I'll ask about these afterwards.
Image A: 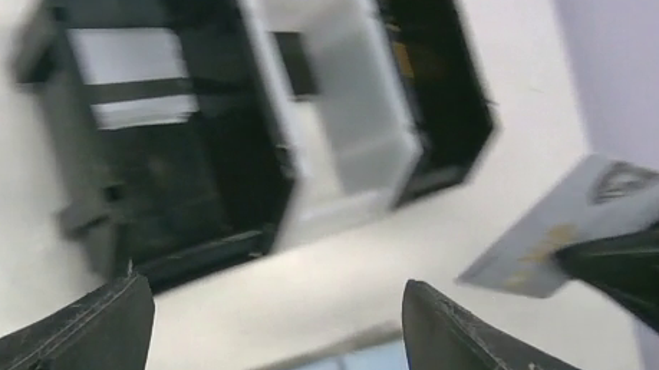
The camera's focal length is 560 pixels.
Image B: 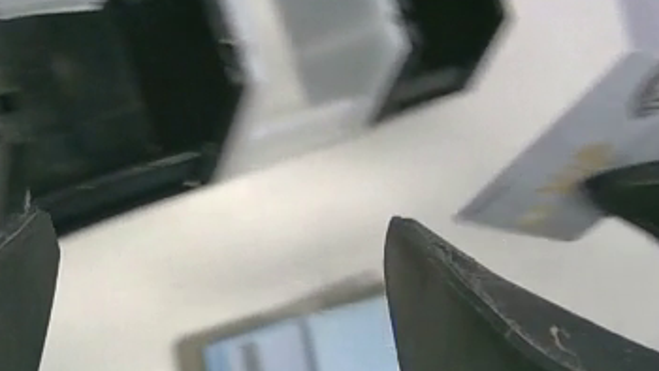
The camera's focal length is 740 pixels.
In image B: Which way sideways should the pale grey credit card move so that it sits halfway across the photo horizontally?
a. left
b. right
a
